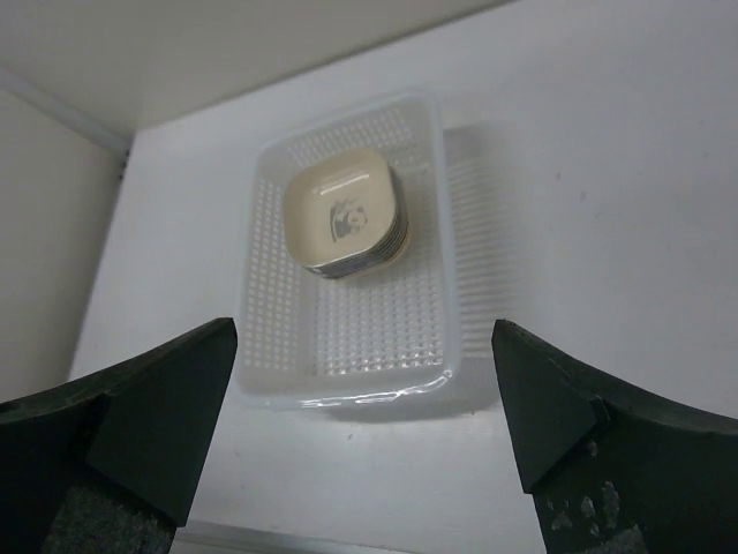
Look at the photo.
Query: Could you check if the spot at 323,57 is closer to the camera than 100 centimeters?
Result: yes
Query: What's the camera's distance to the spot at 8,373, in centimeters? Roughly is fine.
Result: roughly 75 centimeters
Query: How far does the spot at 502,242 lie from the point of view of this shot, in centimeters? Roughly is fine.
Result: roughly 52 centimeters
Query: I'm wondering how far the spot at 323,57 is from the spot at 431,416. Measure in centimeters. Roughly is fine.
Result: roughly 60 centimeters
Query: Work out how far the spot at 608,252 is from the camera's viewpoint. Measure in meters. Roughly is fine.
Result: roughly 0.47 meters
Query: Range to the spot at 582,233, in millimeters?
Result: roughly 486 millimeters
